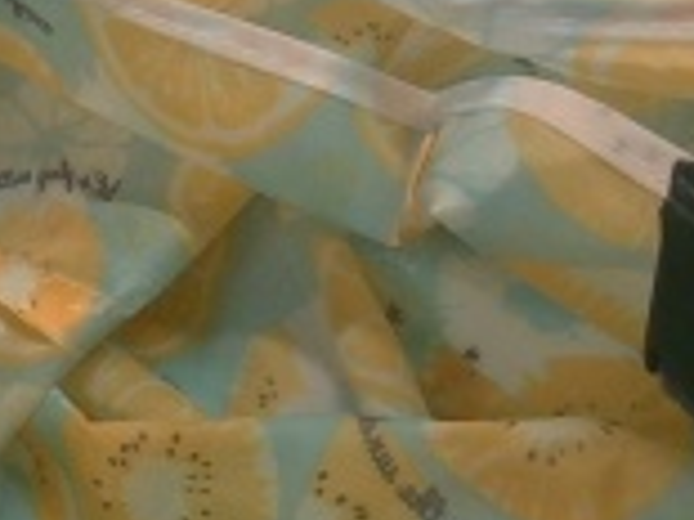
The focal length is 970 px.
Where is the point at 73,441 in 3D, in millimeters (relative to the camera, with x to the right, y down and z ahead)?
(-50, 33, 177)

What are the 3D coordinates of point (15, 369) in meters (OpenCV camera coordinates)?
(-0.066, 0.022, 0.189)

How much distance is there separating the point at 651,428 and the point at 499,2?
80mm

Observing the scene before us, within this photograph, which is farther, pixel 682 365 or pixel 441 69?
pixel 441 69

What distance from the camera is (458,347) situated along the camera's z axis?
0.18 meters

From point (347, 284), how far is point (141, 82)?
0.06m

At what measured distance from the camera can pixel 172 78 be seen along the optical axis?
0.616 feet

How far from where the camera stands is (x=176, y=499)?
17.4 centimetres

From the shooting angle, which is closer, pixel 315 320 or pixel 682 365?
pixel 682 365

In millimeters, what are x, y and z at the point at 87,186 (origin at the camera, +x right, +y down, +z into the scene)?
(-58, -16, 211)

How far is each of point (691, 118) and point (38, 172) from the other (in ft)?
0.44

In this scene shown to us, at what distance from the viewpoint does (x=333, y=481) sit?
0.17 m

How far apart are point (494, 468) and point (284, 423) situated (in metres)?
0.04

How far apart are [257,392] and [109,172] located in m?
0.06

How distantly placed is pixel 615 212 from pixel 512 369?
0.113 feet

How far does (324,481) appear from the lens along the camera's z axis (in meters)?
0.17

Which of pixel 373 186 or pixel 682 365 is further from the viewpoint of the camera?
pixel 373 186

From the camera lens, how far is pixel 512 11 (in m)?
0.18

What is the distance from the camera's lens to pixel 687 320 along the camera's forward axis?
0.10 metres

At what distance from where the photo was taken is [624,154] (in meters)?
0.17

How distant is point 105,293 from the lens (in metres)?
0.20
